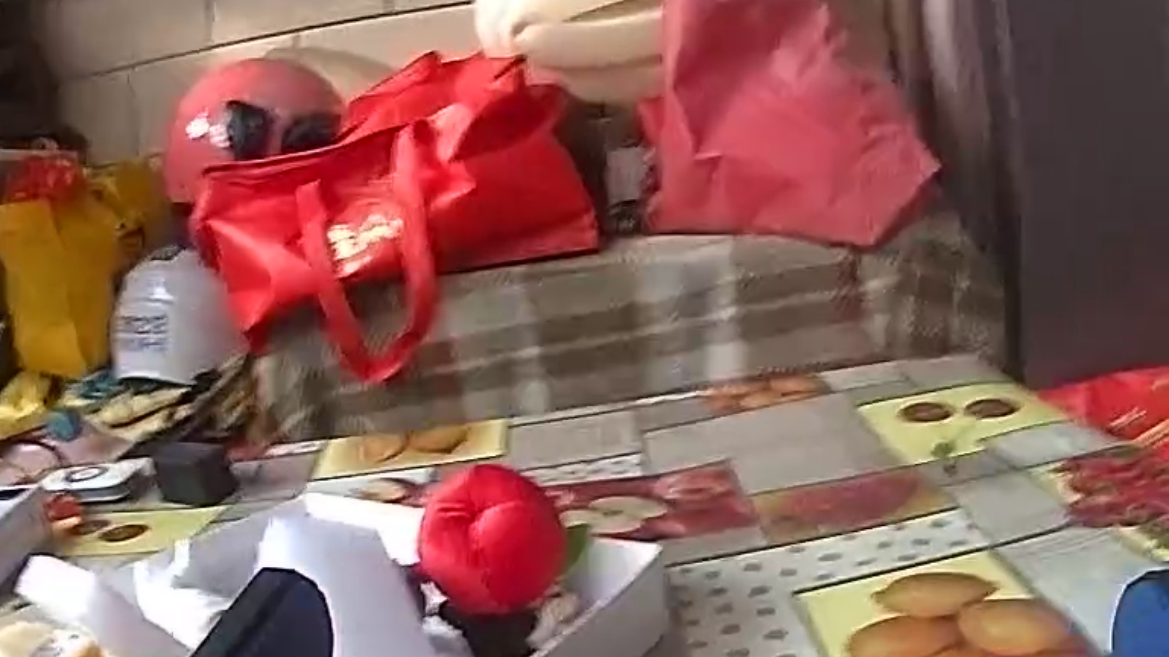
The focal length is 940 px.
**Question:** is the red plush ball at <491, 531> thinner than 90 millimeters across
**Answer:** Yes.

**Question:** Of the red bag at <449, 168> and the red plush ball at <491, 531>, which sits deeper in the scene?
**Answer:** The red bag.

